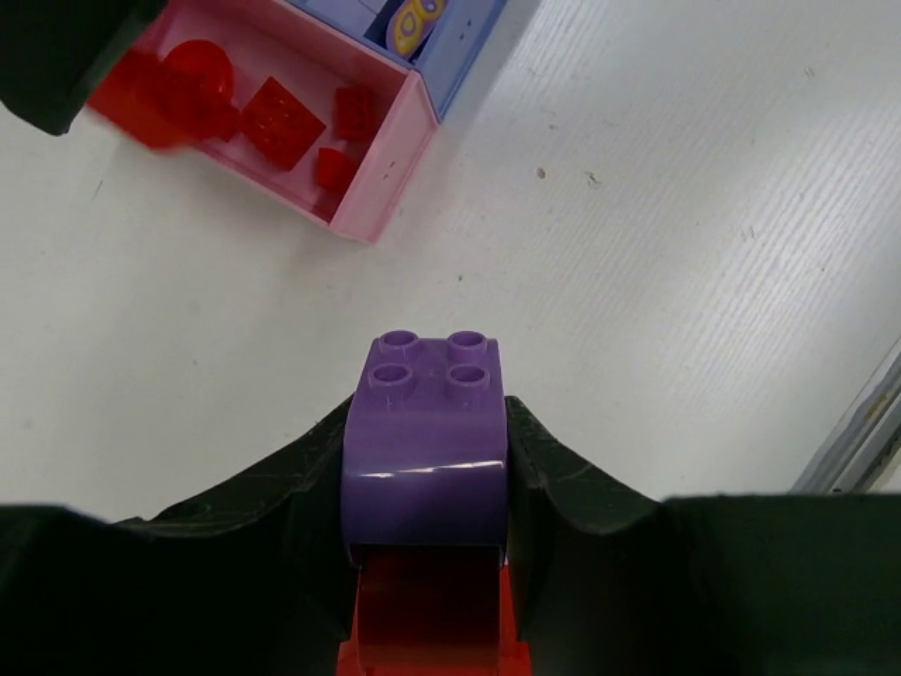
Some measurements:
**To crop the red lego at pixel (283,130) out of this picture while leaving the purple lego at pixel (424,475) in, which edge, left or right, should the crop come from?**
left

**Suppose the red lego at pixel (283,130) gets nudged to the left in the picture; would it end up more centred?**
no

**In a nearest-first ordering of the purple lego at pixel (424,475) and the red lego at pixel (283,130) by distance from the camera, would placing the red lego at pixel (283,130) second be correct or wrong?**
correct

